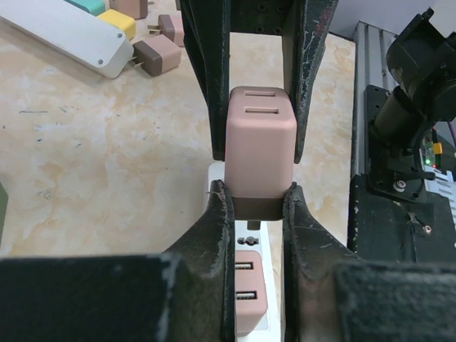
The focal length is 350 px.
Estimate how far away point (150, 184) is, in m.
0.325
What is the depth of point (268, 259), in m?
0.271
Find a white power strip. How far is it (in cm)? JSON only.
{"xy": [88, 39], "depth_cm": 38.0}
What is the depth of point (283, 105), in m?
0.137
